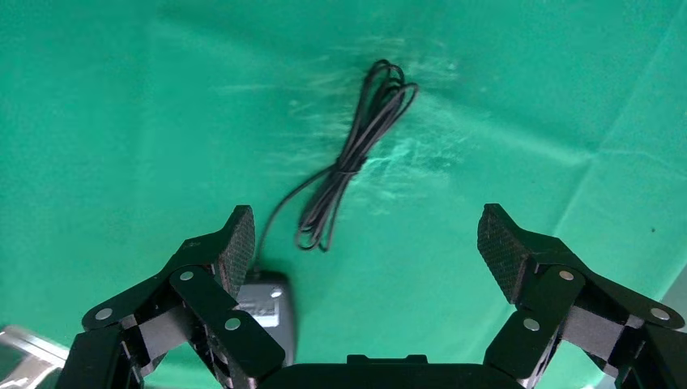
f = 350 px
> Any idea how far point <242, 365> is from the mouse seen at <267, 312>?
22.0 cm
> Would you say the mouse seen at <267, 312> sits under 35 cm away from the camera? (yes/no)
yes
> From the camera, how far is point <96, 50>?
21.3 cm
> Determine the distance from point <608, 40> to point <594, 291>.
23.8 cm
> Quick one: point <594, 291> or point <608, 40>, which is farther out from the camera?
point <608, 40>
> ok so point <13, 251> and point <242, 365>, which one is further away from the camera in this shot
point <13, 251>
